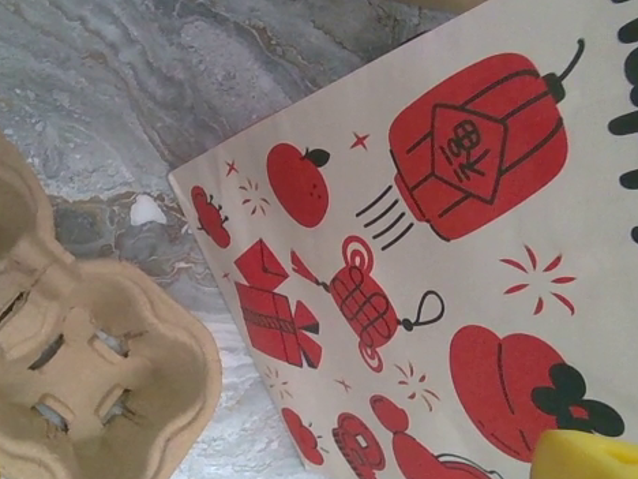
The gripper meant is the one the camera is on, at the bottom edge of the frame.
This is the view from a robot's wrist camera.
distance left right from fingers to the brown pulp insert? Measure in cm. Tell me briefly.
Looks like 9.2cm left.

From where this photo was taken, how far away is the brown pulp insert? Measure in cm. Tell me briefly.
The brown pulp insert sits about 27.4cm away.

